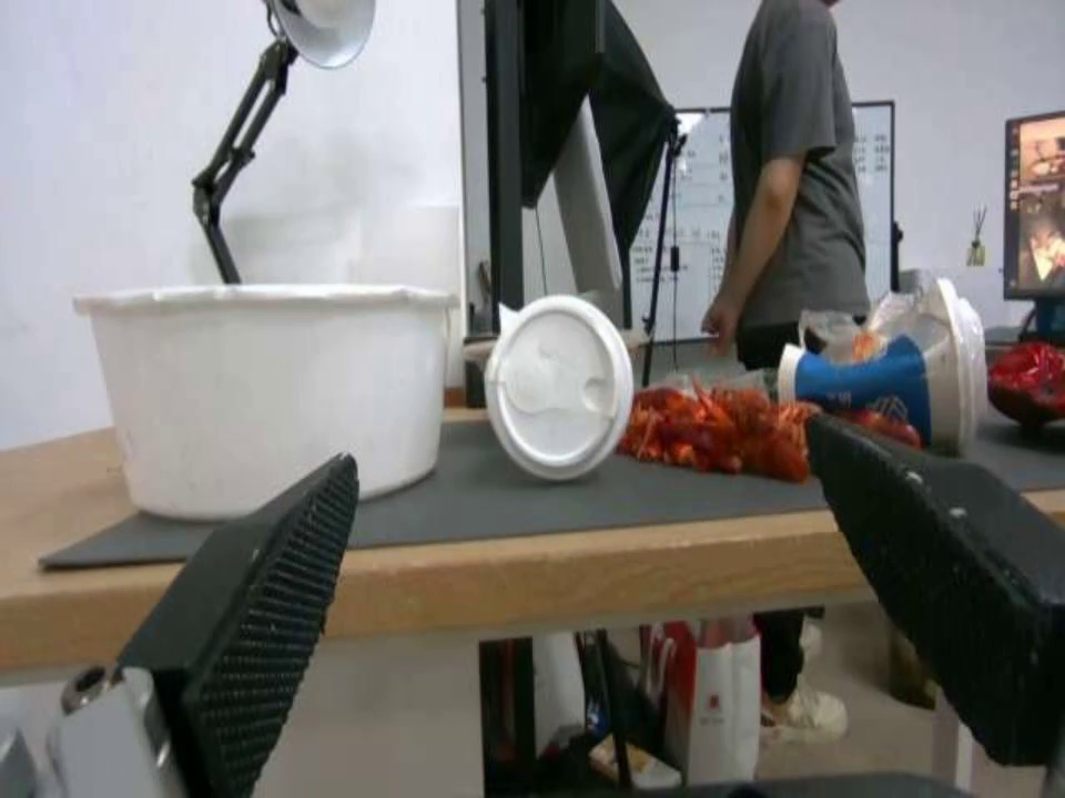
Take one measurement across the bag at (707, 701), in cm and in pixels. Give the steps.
Actual span ≈ 22.6 cm
Edges: (660, 703), (760, 700)
Span in the image = √((760 - 660)² + (703 - 700)²) = 100 px
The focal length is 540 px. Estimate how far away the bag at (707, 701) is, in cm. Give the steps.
Depth = focal length × actual span / span in the image = 540 × 22.6 / 100 = 122.0 cm
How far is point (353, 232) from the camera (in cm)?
81.3
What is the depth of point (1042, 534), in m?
0.07
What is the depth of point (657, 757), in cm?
127.2
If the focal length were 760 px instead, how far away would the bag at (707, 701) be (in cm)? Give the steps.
Depth = focal length × actual span / span in the image = 760 × 22.6 / 100 = 171.8 cm
